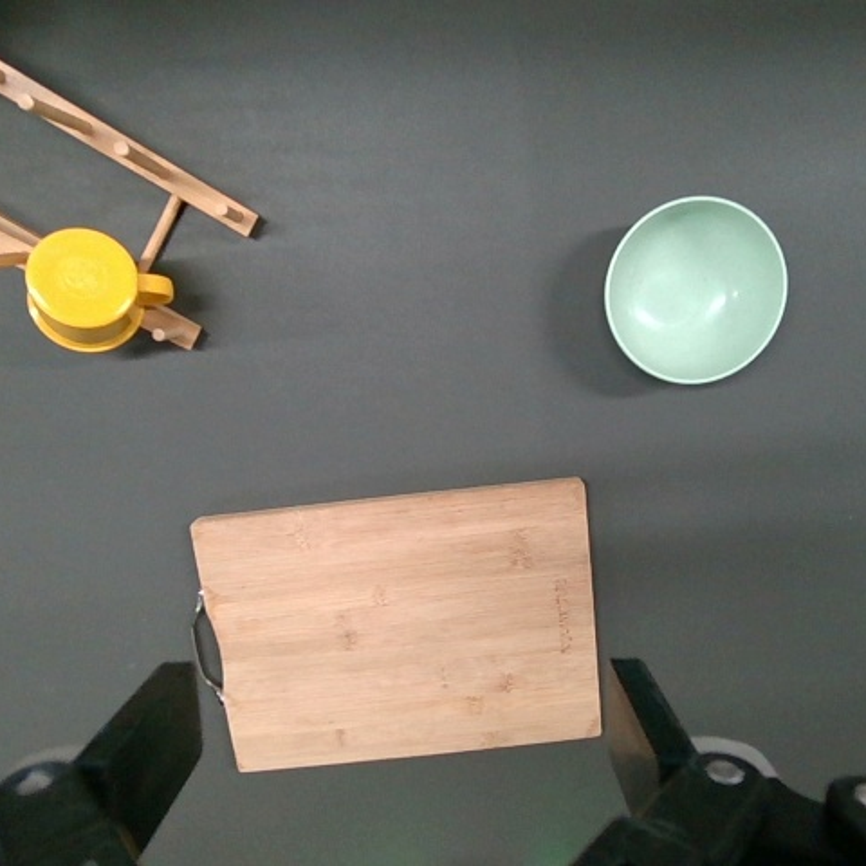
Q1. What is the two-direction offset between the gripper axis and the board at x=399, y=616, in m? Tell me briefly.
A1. Go 0.033 metres left and 0.126 metres down.

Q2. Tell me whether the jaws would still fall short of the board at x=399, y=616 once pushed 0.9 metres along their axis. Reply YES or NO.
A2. NO.

